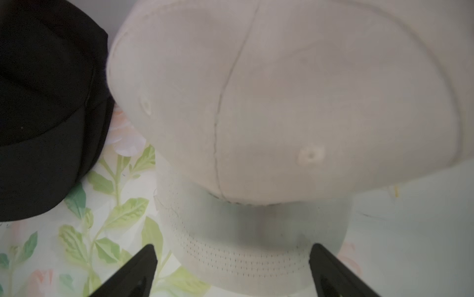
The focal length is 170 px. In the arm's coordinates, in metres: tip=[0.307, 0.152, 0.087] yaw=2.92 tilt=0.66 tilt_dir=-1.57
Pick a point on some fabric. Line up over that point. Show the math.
Fabric: pixel (56, 99)
Spot straight below the gripper: (246, 223)
Gap right in the image: about -0.183 m
Gap up in the image: about 0.112 m
Image right, in the arm's axes = (cos(yaw), sin(yaw)) = (cos(2.92), sin(2.92)) = (-0.976, 0.220)
Image up, in the arm's axes = (-sin(yaw), cos(yaw)) = (-0.220, -0.976)
Move = gap right * image right + gap up * image up = -0.183 * (-0.976, 0.220) + 0.112 * (-0.220, -0.976) = (0.154, -0.150) m
Goal = tip + move = (0.307, 0.152) + (0.154, -0.150) = (0.461, 0.002) m
Distance to move = sqrt(0.154^2 + (-0.150)^2) = 0.215 m
Lined up before the move (within 0.02 m)? 0.215 >= 0.02, so no
